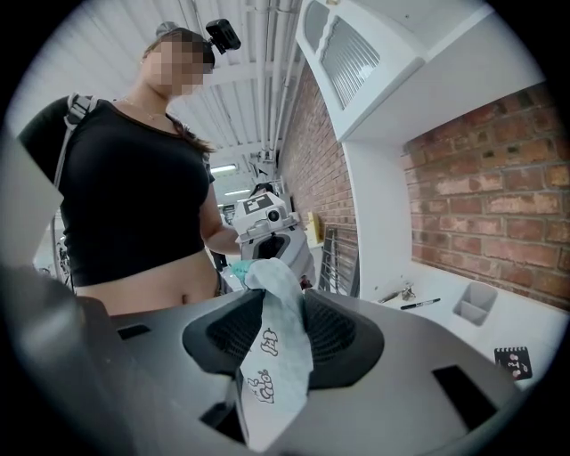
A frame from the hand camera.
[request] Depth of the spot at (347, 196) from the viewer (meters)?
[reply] 0.871
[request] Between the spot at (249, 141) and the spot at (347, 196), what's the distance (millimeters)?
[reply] 2897
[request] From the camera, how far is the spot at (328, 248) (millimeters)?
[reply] 1093
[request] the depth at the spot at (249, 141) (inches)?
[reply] 110.0
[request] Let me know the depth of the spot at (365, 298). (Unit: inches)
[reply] 14.5
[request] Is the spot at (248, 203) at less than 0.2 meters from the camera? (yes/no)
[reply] no
